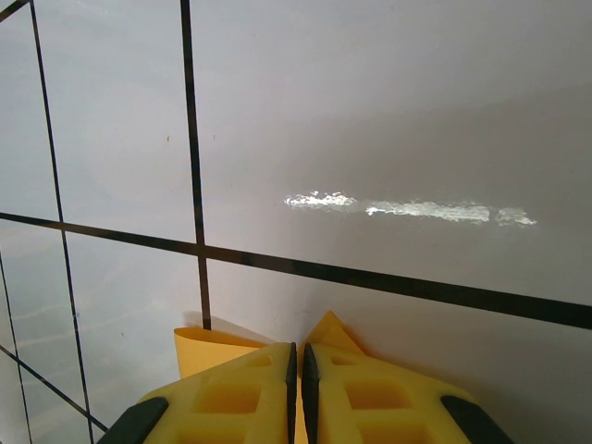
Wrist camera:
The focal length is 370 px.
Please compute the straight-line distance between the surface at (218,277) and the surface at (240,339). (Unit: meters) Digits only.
0.019
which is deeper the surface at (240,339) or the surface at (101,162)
surface at (101,162)
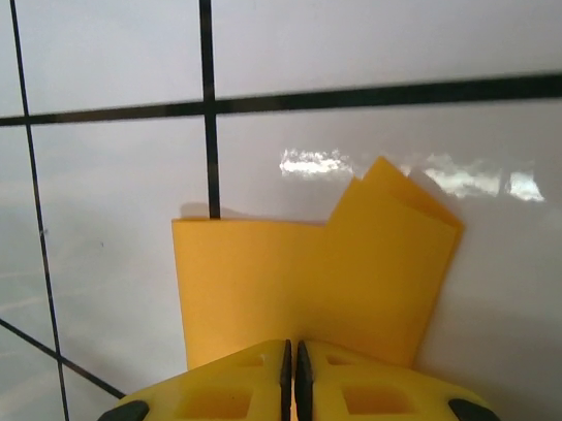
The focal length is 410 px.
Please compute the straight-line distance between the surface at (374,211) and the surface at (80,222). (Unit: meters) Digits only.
0.113
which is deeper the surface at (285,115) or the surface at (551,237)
surface at (285,115)
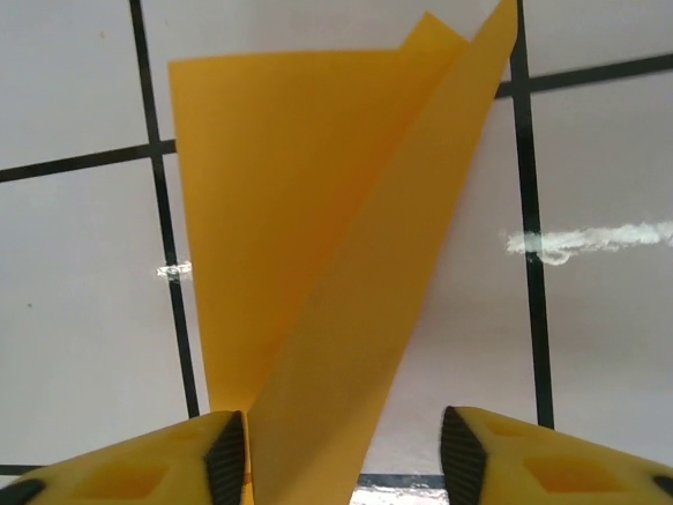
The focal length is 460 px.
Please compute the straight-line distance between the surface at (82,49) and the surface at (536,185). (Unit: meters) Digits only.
0.133
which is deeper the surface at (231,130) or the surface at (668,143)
surface at (231,130)
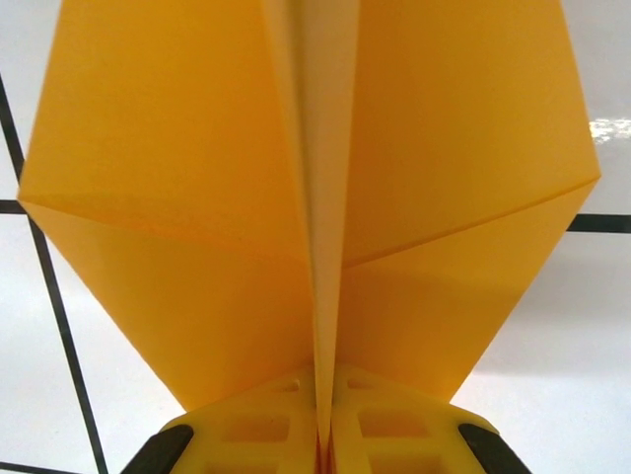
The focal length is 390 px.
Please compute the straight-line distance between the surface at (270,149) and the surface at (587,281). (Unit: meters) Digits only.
0.075
